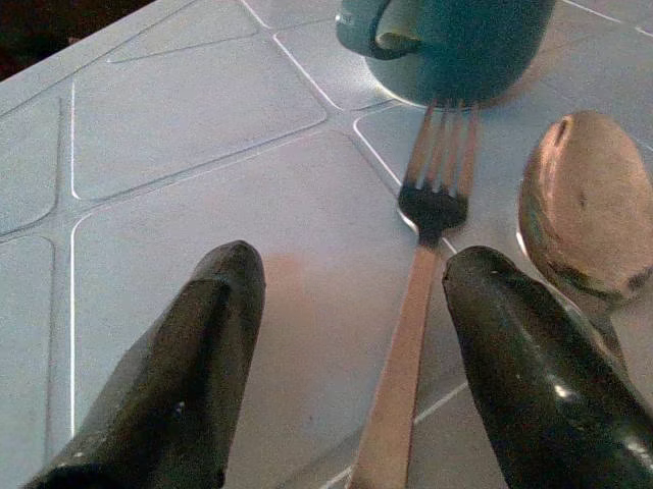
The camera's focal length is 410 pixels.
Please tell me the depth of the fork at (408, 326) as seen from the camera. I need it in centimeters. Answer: Maybe 10.2 cm.
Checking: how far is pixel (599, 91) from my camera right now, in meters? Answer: Maybe 0.187 m.
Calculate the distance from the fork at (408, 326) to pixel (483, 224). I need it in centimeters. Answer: I get 4.6 cm.
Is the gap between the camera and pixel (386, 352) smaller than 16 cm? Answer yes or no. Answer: yes
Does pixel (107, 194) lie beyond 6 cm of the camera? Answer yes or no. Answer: yes
